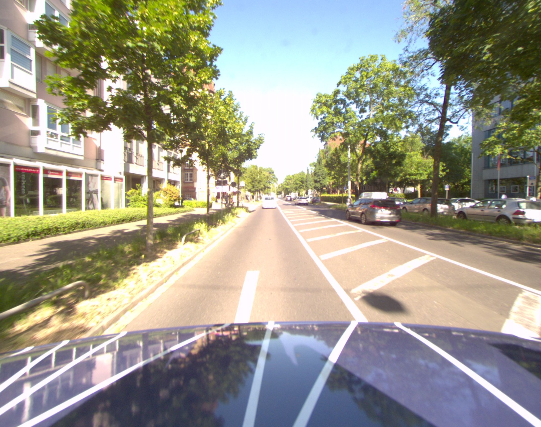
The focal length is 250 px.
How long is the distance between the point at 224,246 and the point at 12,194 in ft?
32.1

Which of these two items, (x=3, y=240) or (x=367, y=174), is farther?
(x=367, y=174)

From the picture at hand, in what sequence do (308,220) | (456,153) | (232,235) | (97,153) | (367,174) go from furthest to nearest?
(367,174) → (456,153) → (97,153) → (308,220) → (232,235)

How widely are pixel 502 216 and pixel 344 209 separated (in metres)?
16.1

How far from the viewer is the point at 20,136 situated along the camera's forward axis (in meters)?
12.5

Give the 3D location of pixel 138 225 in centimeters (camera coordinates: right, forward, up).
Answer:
(-647, 1213, -56)

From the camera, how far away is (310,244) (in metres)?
8.29

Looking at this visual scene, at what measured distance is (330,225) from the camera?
13092 millimetres

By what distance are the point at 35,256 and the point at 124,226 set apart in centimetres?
571

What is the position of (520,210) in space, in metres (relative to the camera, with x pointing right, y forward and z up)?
(10.96, 10.72, 0.14)

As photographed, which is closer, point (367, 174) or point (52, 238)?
point (52, 238)

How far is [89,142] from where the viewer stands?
679 inches

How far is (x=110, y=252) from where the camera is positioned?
262 inches

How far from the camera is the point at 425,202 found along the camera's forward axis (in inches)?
692

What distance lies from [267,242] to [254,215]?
39.0 feet

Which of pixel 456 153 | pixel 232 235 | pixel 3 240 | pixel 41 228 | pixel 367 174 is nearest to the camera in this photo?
pixel 3 240

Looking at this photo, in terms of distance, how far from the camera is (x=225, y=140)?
10968 millimetres

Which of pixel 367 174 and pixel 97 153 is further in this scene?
pixel 367 174

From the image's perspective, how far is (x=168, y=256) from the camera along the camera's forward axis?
6.18m

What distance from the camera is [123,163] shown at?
61.8 feet

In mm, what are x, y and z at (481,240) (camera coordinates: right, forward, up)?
(8082, 9452, -1023)

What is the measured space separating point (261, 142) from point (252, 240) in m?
9.64

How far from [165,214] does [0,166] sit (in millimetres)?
7853
